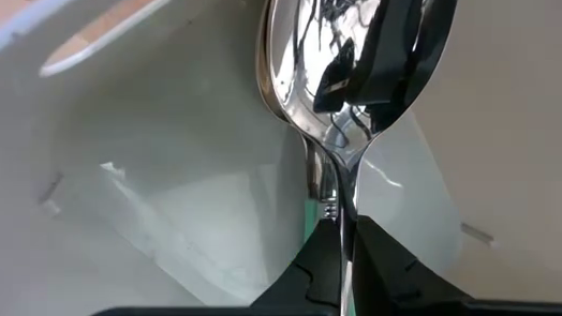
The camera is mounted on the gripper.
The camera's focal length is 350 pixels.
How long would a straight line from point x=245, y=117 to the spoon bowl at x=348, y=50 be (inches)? 1.9
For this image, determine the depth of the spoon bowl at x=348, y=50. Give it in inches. 3.9
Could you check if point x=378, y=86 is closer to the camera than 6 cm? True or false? False
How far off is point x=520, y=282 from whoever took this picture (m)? 0.154
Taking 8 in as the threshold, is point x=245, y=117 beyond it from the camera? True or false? False
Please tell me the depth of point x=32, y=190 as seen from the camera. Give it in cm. 11.6
